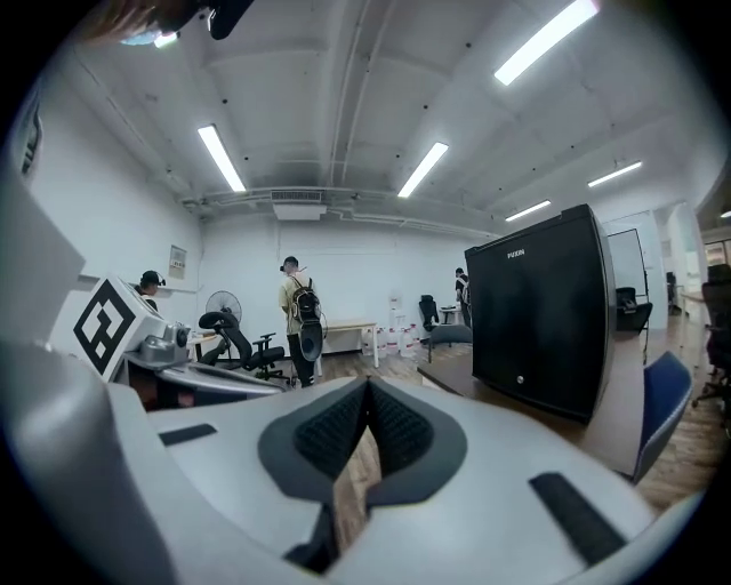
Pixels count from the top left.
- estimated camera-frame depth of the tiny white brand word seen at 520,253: 385 millimetres
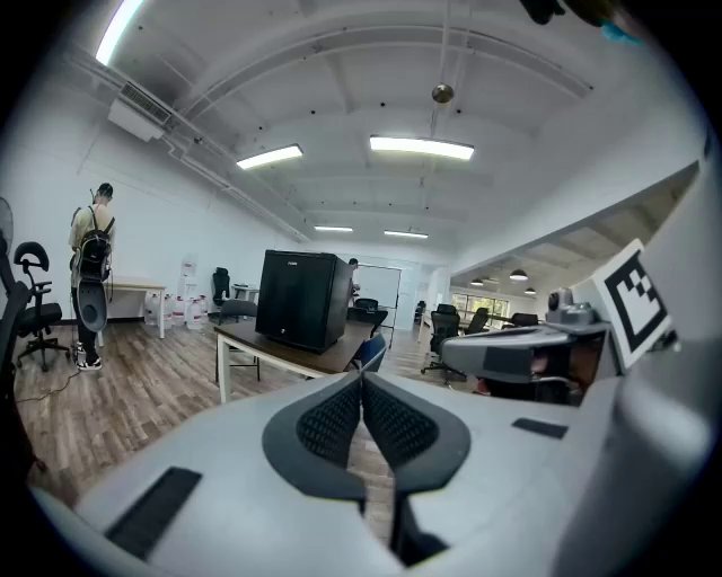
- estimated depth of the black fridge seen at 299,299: 822 millimetres
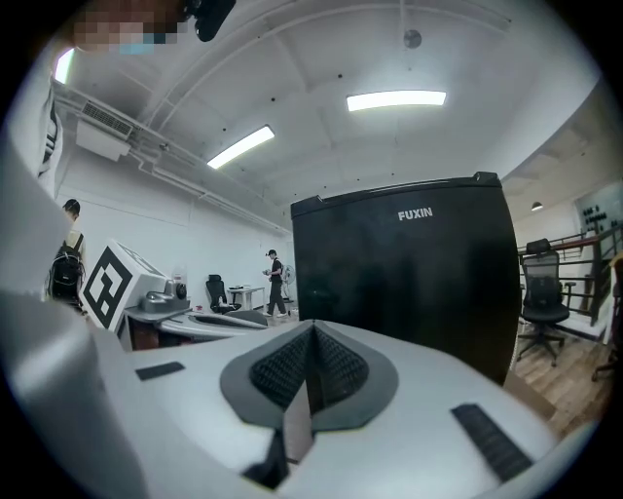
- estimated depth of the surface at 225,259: 3442 millimetres
